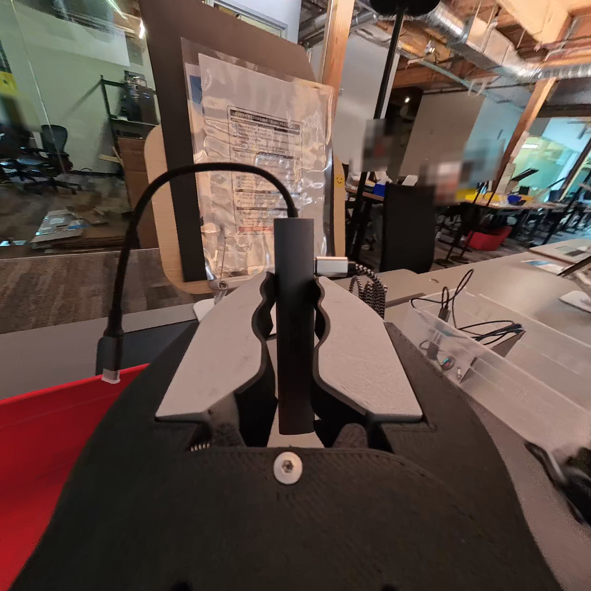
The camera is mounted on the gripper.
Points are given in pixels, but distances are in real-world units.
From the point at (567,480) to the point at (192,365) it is 51.1 cm.
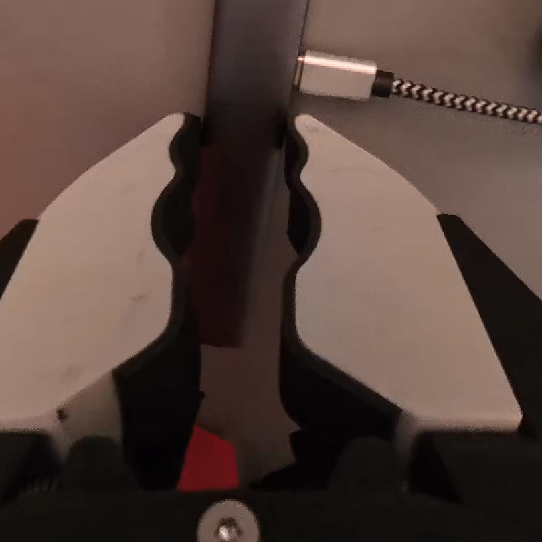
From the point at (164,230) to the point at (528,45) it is 10.5 cm.
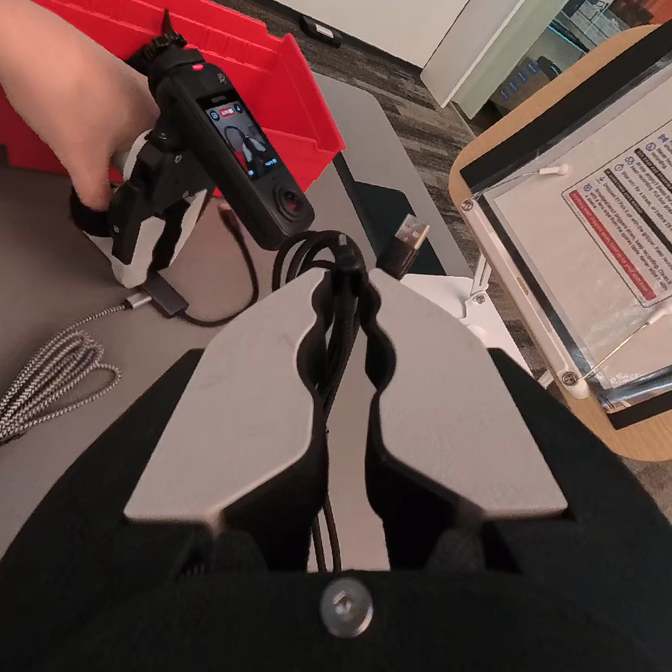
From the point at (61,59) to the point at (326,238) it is 20.3 cm.
